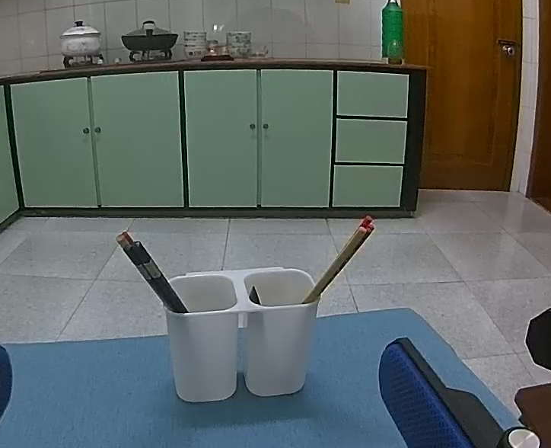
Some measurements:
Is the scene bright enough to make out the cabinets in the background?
Yes, the lighting is even enough that the cabinets are clearly visible.
Pixel (480, 369): how much farther than the white two-cup utensil holder at (206, 355)?
0.82m
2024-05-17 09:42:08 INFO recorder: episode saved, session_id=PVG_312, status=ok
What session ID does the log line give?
PVG_312
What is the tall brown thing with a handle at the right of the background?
A wooden door
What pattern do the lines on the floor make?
A grid of large square tiles
